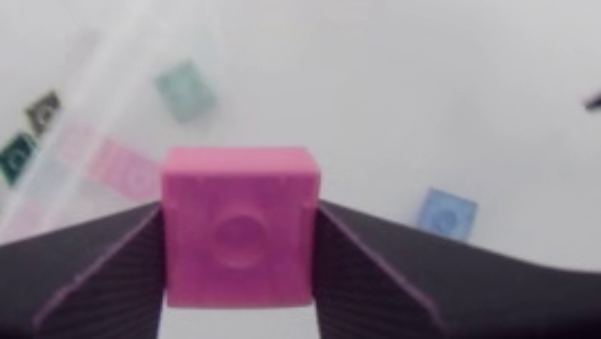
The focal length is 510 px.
Question: Tell me by how much the spot at pixel (12, 50) is farther from the camera than the pink brick near (240, 224). I need it in cm. A rough figure will do.
Answer: Just about 27 centimetres.

Question: Tell me how far into the scene the spot at pixel (229, 175) sits, measured from the camera. I need it in cm. A rough figure will do.
Answer: It's about 10 centimetres away.

Question: From the camera, how far is the spot at pixel (145, 218)? I need it in cm. A rough figure will do.
Answer: Roughly 9 centimetres from the viewpoint.

Question: Give me the depth of the spot at pixel (482, 96). I need it in cm. A rough figure will do.
Answer: Around 33 centimetres.

Question: At what distance from the camera does the spot at pixel (536, 242) appear? I need it in cm. A rough figure will do.
Answer: Approximately 31 centimetres.

Question: Guess how far the spot at pixel (511, 16) is from the lens. I need it in cm. A rough figure will do.
Answer: Maybe 35 centimetres.

Question: What is the distance between the camera and the spot at pixel (335, 118)? I need it in cm. A rough figure will do.
Answer: Depth: 34 centimetres.

